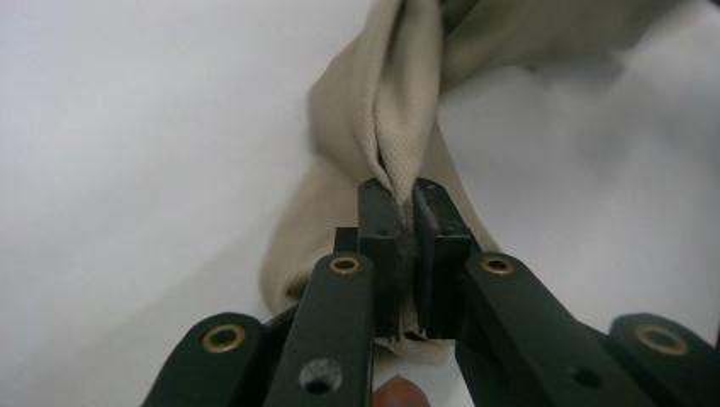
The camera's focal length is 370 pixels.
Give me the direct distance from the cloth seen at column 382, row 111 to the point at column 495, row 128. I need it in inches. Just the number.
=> 4
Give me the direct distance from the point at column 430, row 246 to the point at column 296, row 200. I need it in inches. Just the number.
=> 3
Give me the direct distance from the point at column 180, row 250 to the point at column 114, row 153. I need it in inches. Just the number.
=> 2
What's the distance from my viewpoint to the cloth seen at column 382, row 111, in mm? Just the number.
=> 114
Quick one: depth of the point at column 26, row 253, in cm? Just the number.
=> 11
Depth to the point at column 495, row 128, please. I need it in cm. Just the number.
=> 20
